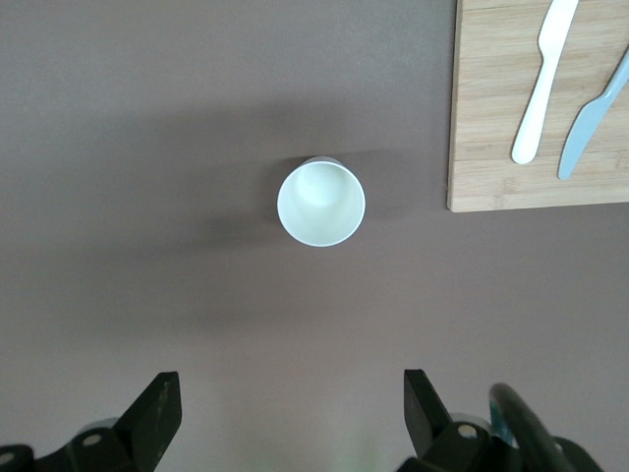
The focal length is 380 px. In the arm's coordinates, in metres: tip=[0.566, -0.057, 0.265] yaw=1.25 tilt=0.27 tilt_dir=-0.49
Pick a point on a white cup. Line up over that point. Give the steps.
White cup: at (321, 196)
Spot straight below the gripper: (314, 207)
Error right in the picture ≈ 0.007 m
Error up in the picture ≈ 0.008 m
Picture right, in the arm's axes = (cos(yaw), sin(yaw)) = (cos(1.25), sin(1.25)) = (0.315, 0.949)
Picture up, in the arm's axes = (-sin(yaw), cos(yaw)) = (-0.949, 0.315)
Move = error right × picture right + error up × picture up = 0.007 × (0.315, 0.949) + 0.008 × (-0.949, 0.315) = (-0.005, 0.009) m
Goal = tip + move = (0.566, -0.057) + (-0.005, 0.009) = (0.561, -0.048) m
Length of the move = √((-0.005)² + 0.009²) = 0.010 m
Lined up to begin with (within 0.02 m)? 0.010 < 0.02, so yes
